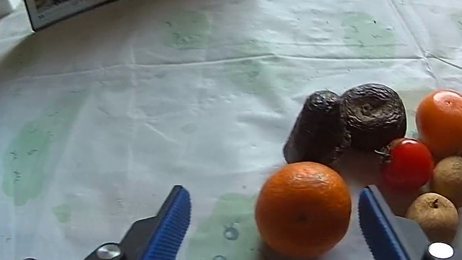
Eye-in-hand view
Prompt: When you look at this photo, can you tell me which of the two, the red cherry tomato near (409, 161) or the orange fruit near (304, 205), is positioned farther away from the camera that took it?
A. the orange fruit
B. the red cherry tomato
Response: B

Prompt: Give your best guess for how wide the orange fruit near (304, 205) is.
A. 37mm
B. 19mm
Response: A

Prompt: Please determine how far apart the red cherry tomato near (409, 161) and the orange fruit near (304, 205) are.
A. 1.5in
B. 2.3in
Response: B

